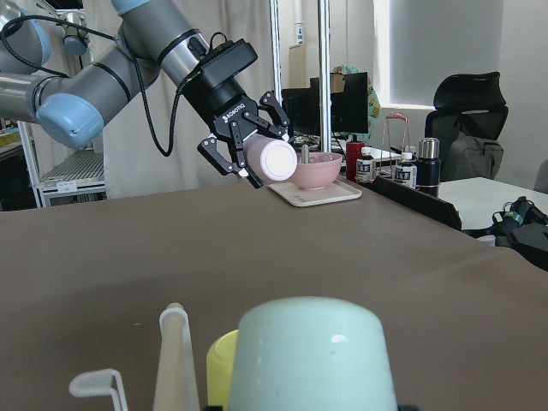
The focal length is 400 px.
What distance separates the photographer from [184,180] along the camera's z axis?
193.4 cm

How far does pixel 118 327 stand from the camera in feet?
1.93

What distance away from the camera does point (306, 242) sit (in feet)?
2.80

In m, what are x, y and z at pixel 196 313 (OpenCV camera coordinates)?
(-0.121, 0.170, 0.613)

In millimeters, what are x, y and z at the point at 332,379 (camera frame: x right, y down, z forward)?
(16, 49, 110)

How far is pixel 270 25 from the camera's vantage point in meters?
1.86

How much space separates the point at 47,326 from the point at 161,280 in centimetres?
19.2

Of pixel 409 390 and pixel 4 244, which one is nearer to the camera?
pixel 409 390

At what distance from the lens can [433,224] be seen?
2.983 feet

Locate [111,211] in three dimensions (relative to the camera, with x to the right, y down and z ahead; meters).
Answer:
(-0.486, 0.023, 1.180)

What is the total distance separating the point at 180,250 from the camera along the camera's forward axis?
0.86 metres

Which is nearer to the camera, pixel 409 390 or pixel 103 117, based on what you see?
pixel 409 390

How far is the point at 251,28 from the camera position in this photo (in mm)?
1837

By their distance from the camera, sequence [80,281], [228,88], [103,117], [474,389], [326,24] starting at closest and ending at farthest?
1. [474,389]
2. [228,88]
3. [103,117]
4. [80,281]
5. [326,24]

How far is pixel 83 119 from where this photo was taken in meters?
0.53

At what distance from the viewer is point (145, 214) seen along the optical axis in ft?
3.71

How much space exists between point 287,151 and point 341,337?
1.472 ft

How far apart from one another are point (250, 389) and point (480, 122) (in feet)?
8.41

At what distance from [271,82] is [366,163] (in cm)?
85.1

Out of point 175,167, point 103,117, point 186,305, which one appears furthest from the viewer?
point 175,167

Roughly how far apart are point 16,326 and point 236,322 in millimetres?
342

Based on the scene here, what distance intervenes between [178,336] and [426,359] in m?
0.34
